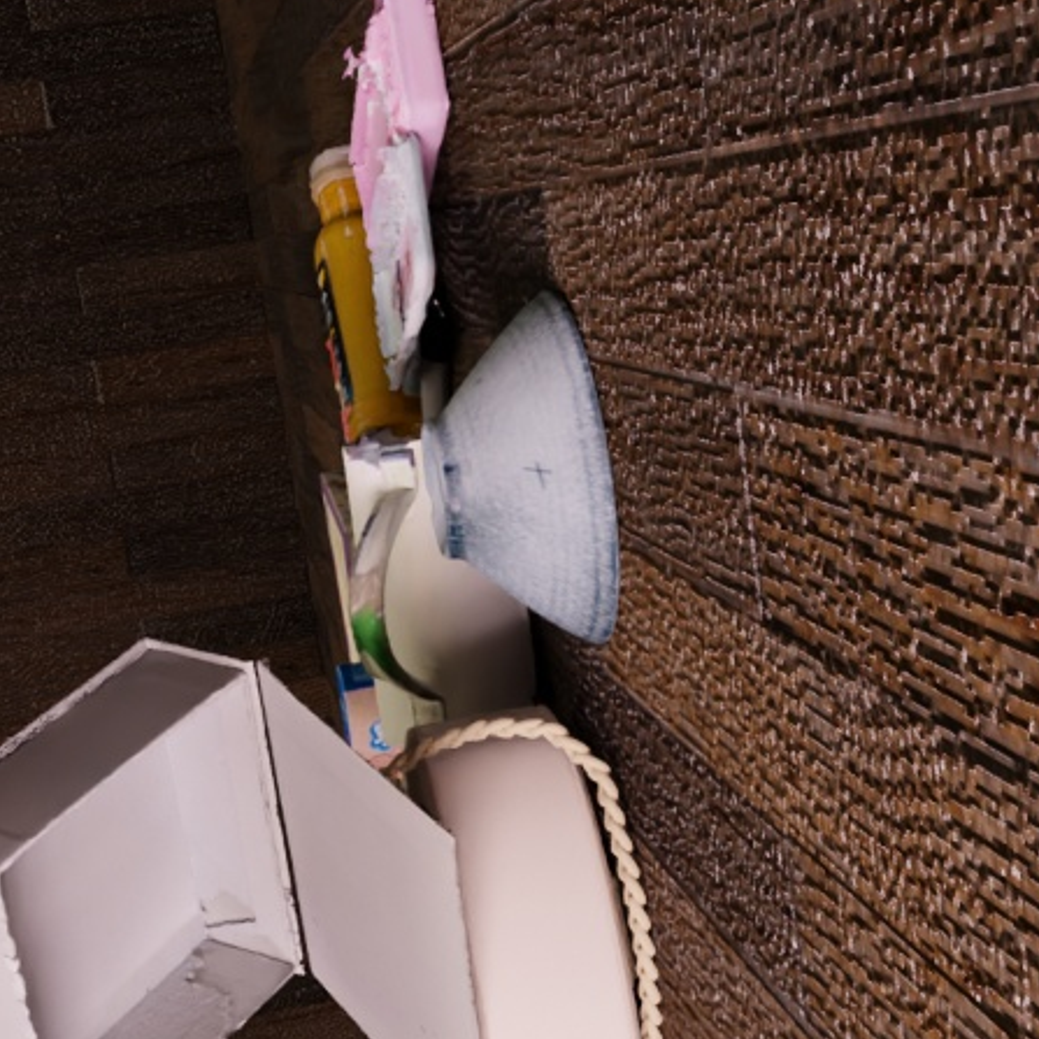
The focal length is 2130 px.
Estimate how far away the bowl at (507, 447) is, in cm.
82.1
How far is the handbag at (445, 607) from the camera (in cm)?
98.3
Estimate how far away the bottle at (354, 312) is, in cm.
124.5
